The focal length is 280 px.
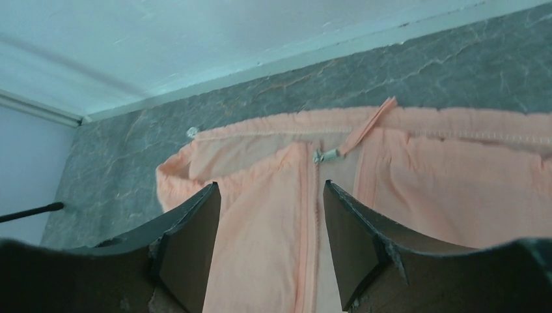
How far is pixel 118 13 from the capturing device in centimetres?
30.8

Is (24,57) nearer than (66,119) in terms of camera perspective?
Yes

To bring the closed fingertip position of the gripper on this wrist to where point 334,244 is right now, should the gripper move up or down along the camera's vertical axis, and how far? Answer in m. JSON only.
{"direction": "down", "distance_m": 0.022}

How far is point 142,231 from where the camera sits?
8.5 cm

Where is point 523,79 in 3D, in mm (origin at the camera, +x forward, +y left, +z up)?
(179, -159, 50)

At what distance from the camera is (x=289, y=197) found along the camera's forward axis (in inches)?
10.12

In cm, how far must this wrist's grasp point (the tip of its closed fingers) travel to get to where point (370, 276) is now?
7.7

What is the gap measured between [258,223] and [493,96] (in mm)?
209

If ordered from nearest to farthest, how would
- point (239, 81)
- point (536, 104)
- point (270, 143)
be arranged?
point (536, 104)
point (270, 143)
point (239, 81)

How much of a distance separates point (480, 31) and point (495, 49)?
19 millimetres

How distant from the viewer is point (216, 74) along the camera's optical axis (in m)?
0.387

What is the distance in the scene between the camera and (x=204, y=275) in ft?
0.381

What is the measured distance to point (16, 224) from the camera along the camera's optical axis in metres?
0.640

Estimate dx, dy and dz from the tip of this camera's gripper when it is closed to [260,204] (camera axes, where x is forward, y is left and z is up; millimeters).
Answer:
(123, 12, -29)

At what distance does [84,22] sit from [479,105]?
413 mm

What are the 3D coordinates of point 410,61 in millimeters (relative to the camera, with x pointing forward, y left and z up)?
(227, -110, 78)

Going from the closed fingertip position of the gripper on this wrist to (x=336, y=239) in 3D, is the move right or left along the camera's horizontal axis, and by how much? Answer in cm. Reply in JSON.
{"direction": "right", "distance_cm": 2.8}

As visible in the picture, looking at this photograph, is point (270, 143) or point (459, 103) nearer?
point (459, 103)

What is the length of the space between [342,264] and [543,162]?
0.459ft

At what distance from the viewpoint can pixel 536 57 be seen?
178mm

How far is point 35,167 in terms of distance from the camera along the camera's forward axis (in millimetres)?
643

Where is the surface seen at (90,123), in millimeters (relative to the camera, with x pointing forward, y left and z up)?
(634, 419, 77)

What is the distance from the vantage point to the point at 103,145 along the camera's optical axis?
554 mm

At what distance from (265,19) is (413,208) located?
0.220 meters

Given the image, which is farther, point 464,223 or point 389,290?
point 464,223

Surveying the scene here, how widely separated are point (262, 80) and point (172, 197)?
16.8 centimetres

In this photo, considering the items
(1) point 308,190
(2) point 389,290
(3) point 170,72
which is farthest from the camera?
(3) point 170,72
